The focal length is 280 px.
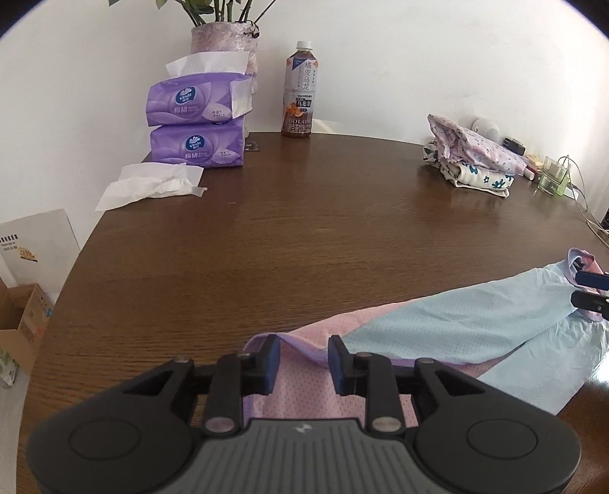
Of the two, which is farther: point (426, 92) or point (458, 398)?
point (426, 92)

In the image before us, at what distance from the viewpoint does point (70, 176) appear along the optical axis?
1.690 ft

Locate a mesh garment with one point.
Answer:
(456, 326)

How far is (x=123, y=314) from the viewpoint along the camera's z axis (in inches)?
7.35

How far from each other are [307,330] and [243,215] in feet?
0.539

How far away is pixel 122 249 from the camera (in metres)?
0.241

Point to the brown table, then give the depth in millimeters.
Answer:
[304, 227], 289 millimeters

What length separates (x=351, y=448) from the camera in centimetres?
5.0

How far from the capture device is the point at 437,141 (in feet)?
1.421

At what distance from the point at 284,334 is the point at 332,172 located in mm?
303

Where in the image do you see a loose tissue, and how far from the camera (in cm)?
(152, 184), 31.6 cm

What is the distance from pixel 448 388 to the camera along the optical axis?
7.7 cm

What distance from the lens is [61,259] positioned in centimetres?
64.0

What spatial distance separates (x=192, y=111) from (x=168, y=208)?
140mm

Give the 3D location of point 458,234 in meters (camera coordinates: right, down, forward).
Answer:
(0.194, -0.052, 0.318)

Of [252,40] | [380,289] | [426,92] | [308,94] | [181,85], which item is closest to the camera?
[380,289]

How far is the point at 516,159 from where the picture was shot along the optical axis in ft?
1.336

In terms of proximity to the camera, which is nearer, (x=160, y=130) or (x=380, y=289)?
(x=380, y=289)

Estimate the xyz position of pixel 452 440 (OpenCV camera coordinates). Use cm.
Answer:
(3.3, 3.7, 4.9)

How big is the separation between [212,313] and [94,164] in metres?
0.636
